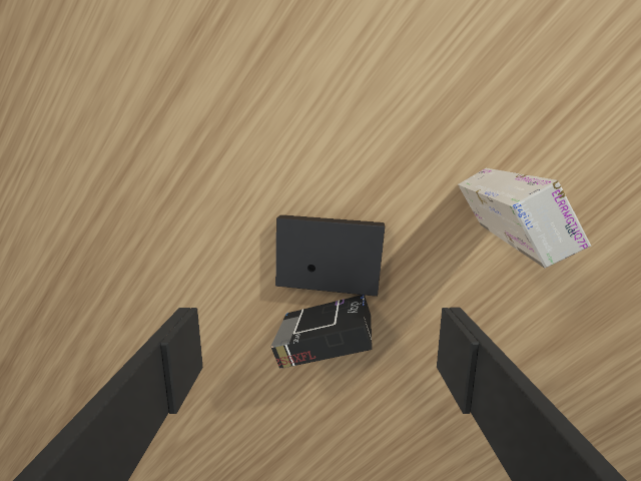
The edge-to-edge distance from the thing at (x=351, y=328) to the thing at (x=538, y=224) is 10 cm.
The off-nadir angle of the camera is 17°.
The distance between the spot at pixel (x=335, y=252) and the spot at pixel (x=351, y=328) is 6 cm.
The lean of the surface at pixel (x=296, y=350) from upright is 90°.
